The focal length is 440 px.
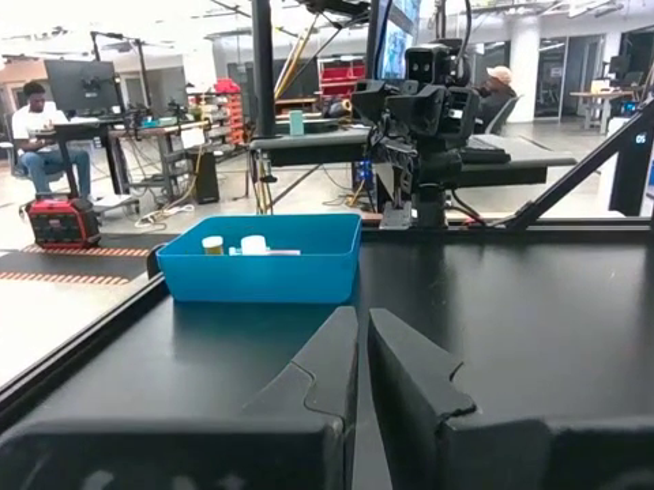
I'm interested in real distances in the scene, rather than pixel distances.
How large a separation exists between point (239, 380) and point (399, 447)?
0.299 m

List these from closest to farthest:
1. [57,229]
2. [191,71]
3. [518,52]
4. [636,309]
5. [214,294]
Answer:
1. [636,309]
2. [214,294]
3. [57,229]
4. [518,52]
5. [191,71]

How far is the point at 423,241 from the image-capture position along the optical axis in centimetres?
57.4

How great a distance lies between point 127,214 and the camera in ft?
10.786

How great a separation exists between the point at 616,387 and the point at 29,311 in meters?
2.414

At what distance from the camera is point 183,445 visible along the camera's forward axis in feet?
0.113

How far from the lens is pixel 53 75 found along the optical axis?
9.274 feet

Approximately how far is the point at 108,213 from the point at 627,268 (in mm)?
3509

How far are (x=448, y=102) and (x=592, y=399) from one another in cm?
36.5

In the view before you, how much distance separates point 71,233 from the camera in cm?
282.4

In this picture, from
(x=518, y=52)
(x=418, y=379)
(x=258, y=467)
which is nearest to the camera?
(x=258, y=467)

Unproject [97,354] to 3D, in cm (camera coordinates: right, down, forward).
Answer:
(-21.3, 10.2, 40.4)

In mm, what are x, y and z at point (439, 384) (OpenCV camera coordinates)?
(17, 21, 67)

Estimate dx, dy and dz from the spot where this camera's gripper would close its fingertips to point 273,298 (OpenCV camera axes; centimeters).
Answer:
(-6.7, 3.8, 36.3)

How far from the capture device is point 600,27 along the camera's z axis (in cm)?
325.4

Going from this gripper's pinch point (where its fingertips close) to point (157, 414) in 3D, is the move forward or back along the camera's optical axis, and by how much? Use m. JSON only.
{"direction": "forward", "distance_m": 0.212}

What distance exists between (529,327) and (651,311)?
0.112 meters

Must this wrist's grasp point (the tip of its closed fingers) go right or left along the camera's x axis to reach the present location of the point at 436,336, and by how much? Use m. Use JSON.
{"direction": "right", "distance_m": 0.085}

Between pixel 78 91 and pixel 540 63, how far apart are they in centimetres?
334.5

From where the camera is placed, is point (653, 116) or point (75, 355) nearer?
point (75, 355)

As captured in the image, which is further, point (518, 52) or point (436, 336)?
point (518, 52)

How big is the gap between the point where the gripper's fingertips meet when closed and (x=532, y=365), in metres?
0.284

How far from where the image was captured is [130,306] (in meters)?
0.472

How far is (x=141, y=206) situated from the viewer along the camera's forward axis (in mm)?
3467

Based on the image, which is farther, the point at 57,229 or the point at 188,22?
the point at 188,22

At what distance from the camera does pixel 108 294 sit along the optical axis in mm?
2172

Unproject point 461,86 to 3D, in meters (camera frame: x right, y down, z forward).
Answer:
(0.160, -0.190, 0.530)
